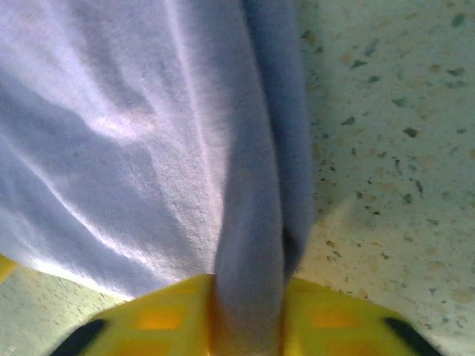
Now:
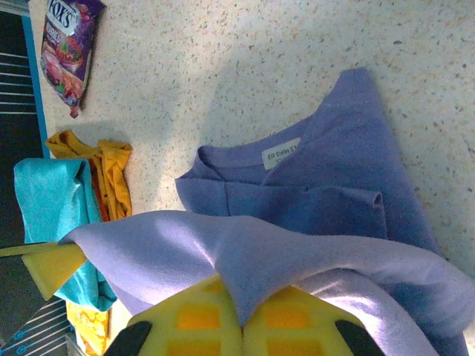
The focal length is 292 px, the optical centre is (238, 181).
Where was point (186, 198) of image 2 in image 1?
out of view
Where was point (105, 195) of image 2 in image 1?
out of view
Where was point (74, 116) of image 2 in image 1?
out of view
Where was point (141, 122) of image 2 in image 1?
out of view
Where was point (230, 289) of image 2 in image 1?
on the gripper
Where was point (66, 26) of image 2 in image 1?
out of view
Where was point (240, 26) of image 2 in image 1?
out of view
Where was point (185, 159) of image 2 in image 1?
out of view
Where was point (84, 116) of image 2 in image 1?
out of view
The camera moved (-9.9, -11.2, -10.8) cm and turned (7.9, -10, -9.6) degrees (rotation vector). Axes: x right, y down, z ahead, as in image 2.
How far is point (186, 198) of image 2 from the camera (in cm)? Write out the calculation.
Match in image 1: out of view, so can't triangulate
Estimated depth ≈ 29.0 cm
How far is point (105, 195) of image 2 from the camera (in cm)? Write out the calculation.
Match in image 1: out of view, so can't triangulate
Estimated depth ≈ 38.8 cm
